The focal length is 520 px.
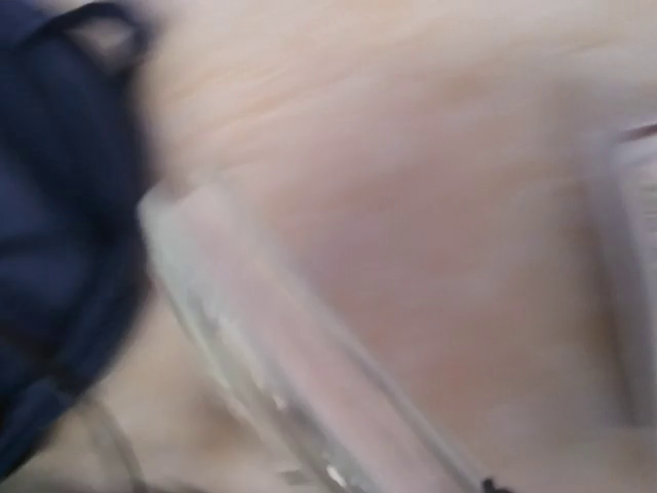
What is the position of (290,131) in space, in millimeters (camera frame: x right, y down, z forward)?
(-18, -61, 273)

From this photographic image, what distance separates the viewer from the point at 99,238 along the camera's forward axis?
0.273 m

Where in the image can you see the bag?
(51,226)

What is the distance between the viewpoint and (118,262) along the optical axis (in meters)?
0.269

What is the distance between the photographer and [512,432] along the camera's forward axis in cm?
21.8

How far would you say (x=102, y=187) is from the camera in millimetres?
276

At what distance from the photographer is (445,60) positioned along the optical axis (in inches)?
10.41

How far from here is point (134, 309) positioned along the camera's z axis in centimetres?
27.0

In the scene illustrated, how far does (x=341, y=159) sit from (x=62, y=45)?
19.5 cm

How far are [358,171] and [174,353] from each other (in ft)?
0.433

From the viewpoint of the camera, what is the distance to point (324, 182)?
10.34 inches

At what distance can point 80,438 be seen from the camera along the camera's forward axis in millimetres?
261

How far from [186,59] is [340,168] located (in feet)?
0.399

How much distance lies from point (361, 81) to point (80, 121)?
0.527 ft

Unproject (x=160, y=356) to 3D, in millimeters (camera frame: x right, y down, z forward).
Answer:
(-84, 57, 261)
